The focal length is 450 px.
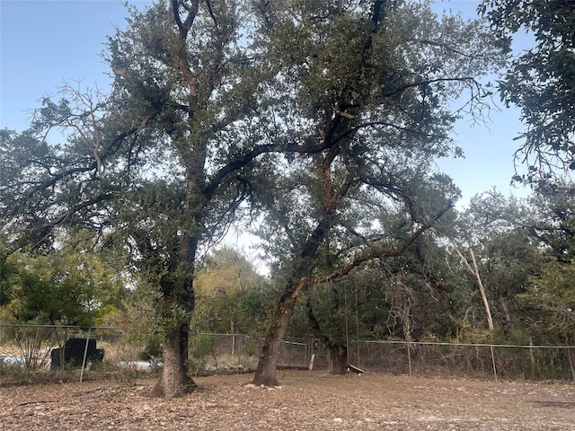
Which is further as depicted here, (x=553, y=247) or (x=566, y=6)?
(x=553, y=247)

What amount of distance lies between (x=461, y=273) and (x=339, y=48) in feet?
59.7

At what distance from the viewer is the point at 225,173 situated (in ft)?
36.1

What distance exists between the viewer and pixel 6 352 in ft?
37.0

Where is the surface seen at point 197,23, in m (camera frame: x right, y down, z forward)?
(-2.40, -5.09, 11.85)

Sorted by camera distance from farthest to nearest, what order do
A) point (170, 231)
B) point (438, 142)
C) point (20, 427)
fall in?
point (438, 142), point (170, 231), point (20, 427)

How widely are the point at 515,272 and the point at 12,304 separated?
21.4 m

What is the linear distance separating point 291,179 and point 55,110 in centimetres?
631

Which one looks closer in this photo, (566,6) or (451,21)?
(566,6)

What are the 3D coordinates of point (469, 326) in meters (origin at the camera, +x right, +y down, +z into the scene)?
(8.35, 5.09, 20.47)

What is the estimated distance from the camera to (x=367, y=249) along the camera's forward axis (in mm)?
12805

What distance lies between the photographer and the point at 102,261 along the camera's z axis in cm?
952

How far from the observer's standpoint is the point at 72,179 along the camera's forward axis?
35.1ft

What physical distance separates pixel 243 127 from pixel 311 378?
9778 millimetres

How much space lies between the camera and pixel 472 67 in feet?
33.6

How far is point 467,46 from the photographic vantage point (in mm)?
10227

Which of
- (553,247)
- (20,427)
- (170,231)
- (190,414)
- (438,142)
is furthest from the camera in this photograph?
(553,247)

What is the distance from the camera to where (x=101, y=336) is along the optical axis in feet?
42.4

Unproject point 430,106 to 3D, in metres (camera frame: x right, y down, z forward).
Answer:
(3.49, -2.66, 10.86)

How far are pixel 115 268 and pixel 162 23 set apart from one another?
6.31 m

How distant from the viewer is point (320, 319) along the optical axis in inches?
763

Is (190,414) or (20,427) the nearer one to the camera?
(20,427)

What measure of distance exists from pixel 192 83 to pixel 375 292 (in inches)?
579
